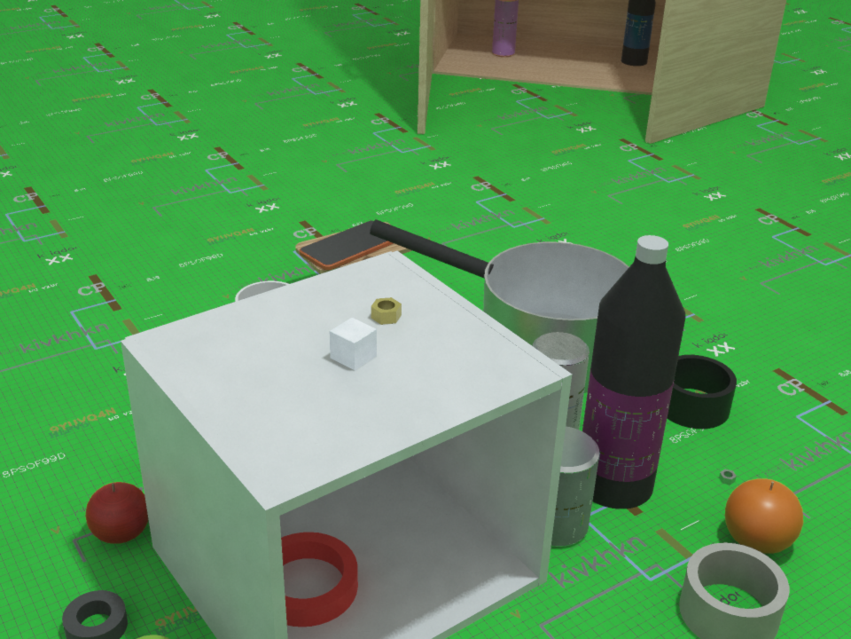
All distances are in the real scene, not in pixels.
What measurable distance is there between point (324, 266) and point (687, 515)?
58.6cm

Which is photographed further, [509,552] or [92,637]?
[509,552]

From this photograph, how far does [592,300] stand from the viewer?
1467 mm

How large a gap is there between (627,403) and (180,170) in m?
1.08

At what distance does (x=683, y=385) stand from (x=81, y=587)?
2.509ft

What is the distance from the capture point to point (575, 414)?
4.071ft

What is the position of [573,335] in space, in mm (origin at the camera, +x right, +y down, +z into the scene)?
(175, 19, 1236)

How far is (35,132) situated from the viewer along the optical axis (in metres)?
2.01

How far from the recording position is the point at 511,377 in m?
0.93

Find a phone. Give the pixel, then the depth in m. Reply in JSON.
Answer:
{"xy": [343, 247], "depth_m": 1.481}

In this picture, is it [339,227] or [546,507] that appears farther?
[339,227]

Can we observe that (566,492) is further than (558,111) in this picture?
No

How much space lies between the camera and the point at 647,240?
1.04 metres

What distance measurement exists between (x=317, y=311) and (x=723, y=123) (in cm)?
138.4

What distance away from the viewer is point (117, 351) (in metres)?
1.40

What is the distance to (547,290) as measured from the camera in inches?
58.34

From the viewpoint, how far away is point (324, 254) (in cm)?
146.3

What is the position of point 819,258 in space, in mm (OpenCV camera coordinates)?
(624, -96, 1665)
